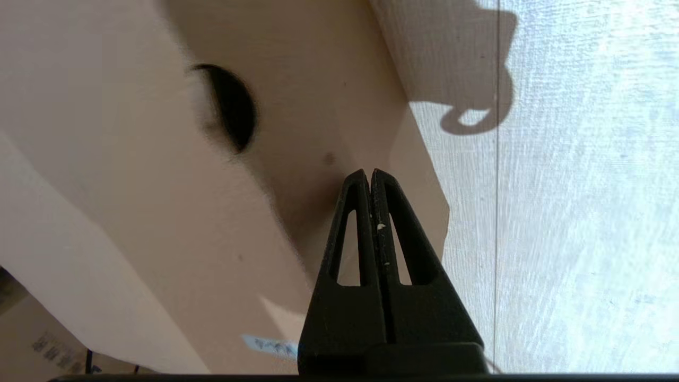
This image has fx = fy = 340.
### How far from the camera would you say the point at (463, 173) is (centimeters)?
23.8 cm

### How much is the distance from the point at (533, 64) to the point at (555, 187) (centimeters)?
8.4 cm

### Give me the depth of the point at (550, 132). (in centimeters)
19.6 cm

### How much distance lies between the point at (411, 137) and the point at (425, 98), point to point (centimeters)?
2.6 cm

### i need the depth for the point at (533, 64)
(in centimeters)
17.9 cm

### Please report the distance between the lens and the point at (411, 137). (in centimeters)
21.6 cm

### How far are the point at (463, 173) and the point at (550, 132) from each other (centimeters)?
5.9 cm

